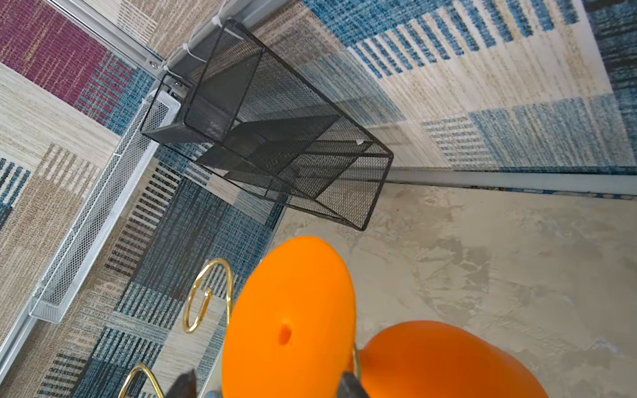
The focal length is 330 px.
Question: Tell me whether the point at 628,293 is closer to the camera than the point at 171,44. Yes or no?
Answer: Yes

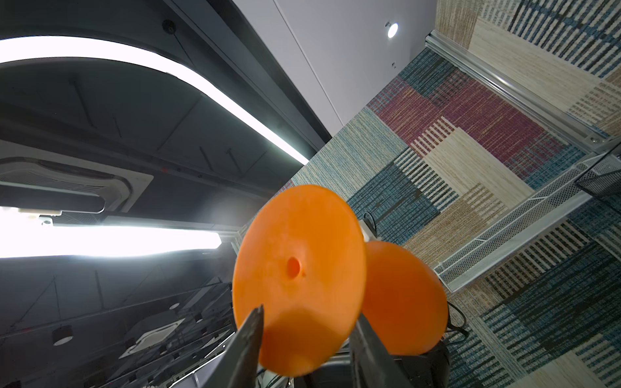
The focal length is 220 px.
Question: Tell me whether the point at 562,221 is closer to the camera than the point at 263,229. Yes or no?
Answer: No

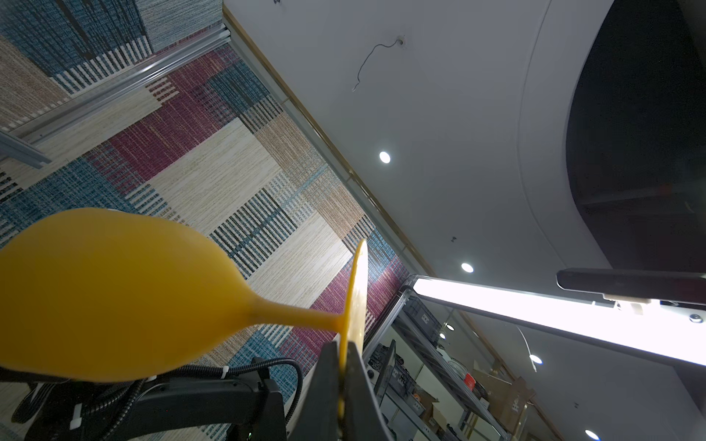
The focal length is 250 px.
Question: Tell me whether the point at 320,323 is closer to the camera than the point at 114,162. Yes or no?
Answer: Yes

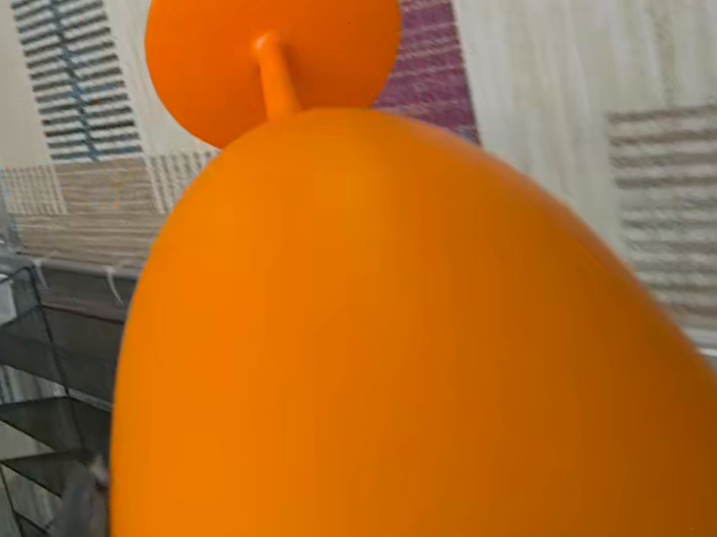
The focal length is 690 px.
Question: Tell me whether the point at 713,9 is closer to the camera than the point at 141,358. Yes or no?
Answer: No

